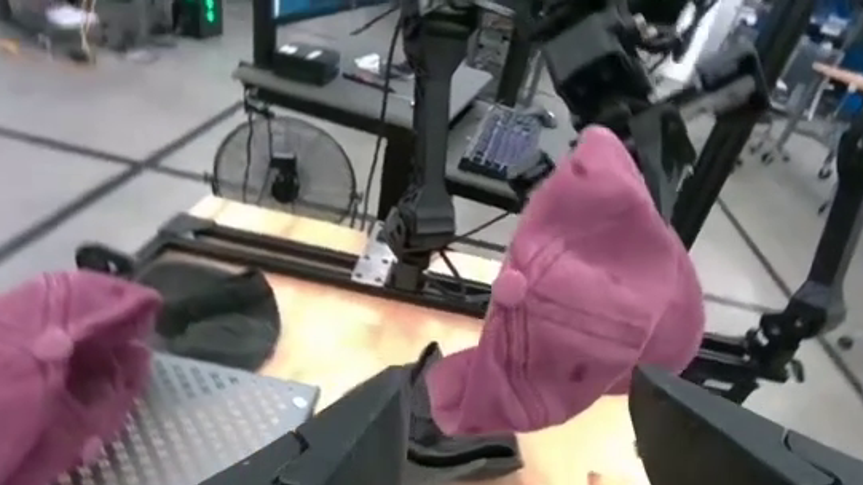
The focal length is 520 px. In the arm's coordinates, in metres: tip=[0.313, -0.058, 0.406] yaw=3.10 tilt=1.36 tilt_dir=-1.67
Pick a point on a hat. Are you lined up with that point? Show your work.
Hat: at (53, 356)
Going straight down, the gripper lands: below the picture
Gap right in the picture ≈ -0.211 m
Gap up in the picture ≈ 0.142 m
Picture right, in the arm's axes = (cos(yaw), sin(yaw)) = (cos(3.10), sin(3.10)) = (-0.999, 0.042)
Picture up, in the arm's axes = (-sin(yaw), cos(yaw)) = (-0.042, -0.999)
Move = gap right · picture right + gap up · picture up = -0.211 · (-0.999, 0.042) + 0.142 · (-0.042, -0.999) = (0.205, -0.151) m
New position = tip + move = (0.313, -0.058) + (0.205, -0.151) = (0.518, -0.209) m
Length of the move = √(0.205² + (-0.151)²) = 0.255 m
Lined up (within 0.02 m)? 0.255 ≥ 0.02, so no
